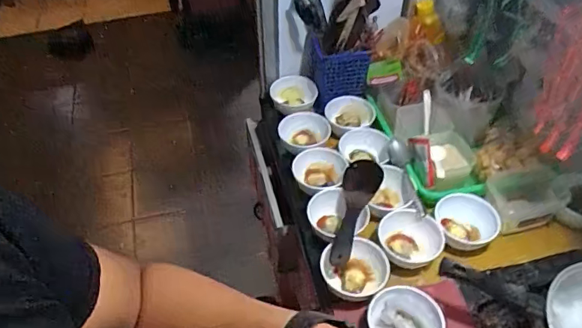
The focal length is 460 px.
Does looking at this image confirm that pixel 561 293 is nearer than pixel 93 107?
Yes

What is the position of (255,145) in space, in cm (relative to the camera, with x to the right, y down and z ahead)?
(-7.2, -3.7, 92.8)

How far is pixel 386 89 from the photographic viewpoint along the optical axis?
86.2 cm

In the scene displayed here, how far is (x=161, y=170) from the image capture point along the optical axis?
4.076 feet

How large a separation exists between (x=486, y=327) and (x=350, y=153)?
354 mm

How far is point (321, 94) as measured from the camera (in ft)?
2.986

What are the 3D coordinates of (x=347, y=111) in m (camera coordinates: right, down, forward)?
(0.108, -0.100, 0.883)

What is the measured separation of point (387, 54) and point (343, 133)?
18.3cm

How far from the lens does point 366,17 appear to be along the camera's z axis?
33.12 inches

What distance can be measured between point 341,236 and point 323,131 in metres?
0.247

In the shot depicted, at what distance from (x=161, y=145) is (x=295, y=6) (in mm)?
545

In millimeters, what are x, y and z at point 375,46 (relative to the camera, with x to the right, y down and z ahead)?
(157, -219, 863)

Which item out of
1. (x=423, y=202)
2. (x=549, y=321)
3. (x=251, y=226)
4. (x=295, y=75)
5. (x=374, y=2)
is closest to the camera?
(x=549, y=321)

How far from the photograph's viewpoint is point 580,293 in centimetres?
59.7

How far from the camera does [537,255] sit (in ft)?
2.357

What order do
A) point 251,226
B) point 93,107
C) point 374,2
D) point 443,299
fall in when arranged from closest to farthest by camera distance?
point 443,299
point 374,2
point 93,107
point 251,226

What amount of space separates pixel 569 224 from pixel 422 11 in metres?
0.452

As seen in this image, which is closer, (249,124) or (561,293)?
(561,293)

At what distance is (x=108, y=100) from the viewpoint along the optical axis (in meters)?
1.034

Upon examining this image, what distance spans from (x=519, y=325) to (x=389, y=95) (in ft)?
1.423

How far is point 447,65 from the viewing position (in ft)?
2.655

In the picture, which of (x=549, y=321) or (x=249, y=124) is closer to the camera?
(x=549, y=321)

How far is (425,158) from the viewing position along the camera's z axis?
2.441 feet
